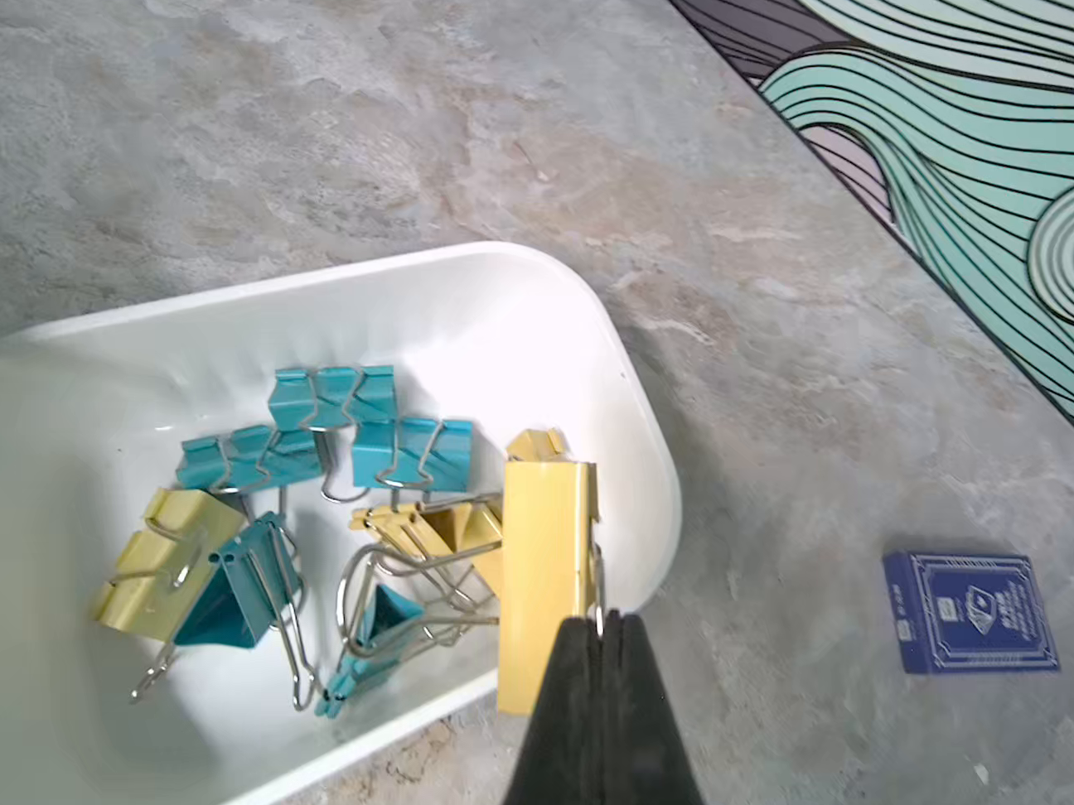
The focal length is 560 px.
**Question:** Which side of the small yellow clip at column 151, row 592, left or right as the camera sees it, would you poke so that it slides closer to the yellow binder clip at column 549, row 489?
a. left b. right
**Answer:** a

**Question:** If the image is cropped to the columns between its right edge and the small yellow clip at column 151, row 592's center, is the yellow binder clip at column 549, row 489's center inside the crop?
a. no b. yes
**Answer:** b

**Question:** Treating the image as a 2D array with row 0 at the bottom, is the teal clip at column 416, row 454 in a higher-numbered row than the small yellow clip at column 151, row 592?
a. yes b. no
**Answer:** a

